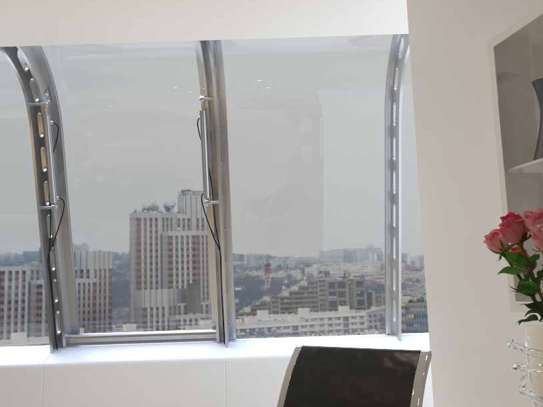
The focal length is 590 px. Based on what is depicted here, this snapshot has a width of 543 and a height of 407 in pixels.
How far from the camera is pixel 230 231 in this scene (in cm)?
535

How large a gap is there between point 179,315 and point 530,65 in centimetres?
430

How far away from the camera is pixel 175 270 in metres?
5.44

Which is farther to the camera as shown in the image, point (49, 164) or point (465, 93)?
point (49, 164)

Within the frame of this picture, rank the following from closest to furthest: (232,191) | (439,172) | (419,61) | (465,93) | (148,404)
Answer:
(465,93), (439,172), (419,61), (148,404), (232,191)

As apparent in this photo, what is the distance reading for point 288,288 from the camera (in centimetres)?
548

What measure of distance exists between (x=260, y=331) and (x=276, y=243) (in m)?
0.85

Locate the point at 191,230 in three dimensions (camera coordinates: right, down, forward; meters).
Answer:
(-0.73, 0.25, 5.39)

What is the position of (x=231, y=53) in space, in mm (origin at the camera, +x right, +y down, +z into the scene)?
(-329, -1247, 4907)

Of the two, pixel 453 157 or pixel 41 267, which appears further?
pixel 41 267

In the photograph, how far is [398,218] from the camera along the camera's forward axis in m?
5.09

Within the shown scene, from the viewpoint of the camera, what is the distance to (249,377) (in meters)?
4.99

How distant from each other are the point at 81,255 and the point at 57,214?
0.47m

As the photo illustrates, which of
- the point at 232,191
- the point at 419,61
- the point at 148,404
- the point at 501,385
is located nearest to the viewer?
the point at 501,385

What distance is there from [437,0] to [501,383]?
66.6 inches

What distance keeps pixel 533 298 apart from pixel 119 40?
11.2 ft

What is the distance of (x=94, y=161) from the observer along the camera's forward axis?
5287 mm

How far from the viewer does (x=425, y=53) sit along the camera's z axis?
2.84 m

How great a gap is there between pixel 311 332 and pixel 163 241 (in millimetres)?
1620

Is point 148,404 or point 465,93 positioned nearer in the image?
point 465,93

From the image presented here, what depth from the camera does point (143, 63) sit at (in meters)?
4.96

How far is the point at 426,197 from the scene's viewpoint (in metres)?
2.82

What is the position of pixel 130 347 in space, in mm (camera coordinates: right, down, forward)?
(-1261, 1285, 5284)
